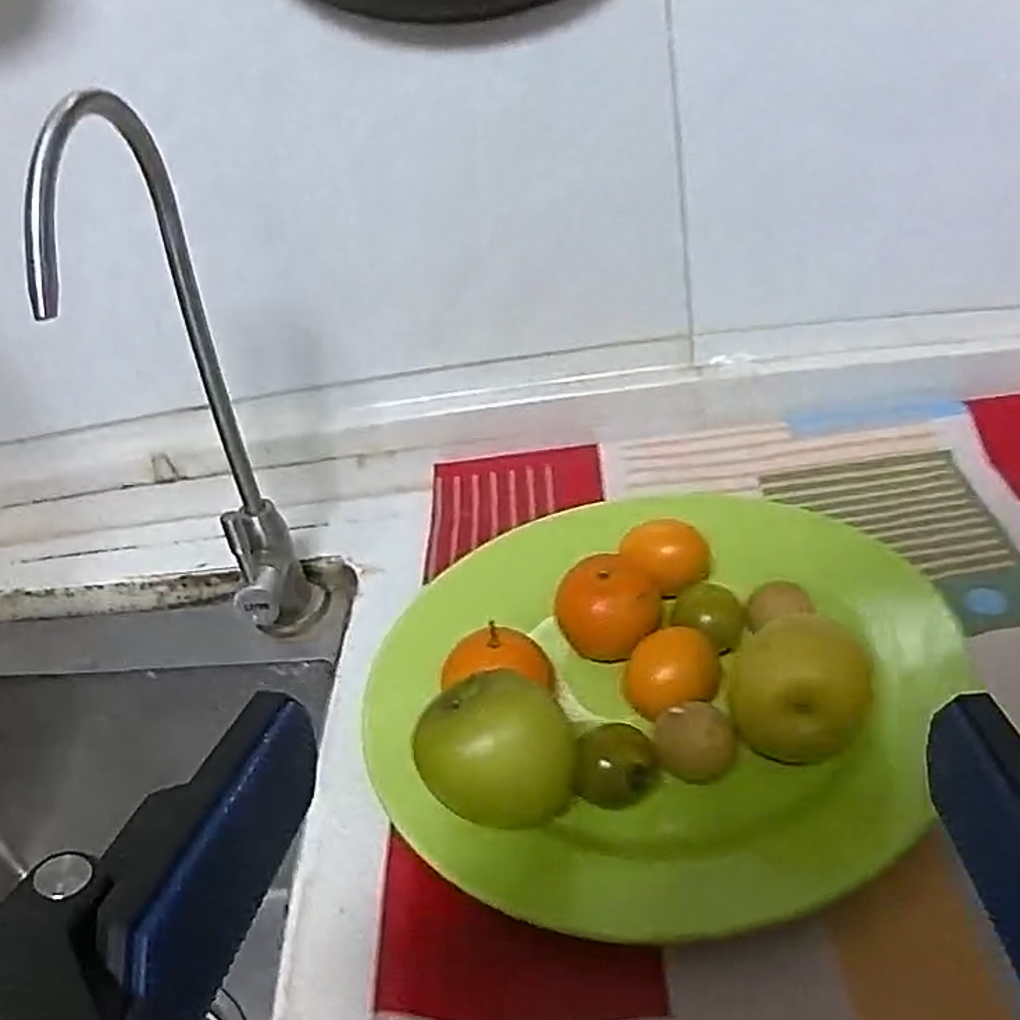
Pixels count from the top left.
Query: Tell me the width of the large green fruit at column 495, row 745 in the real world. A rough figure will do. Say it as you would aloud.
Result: five centimetres
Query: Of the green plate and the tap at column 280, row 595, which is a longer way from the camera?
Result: the tap
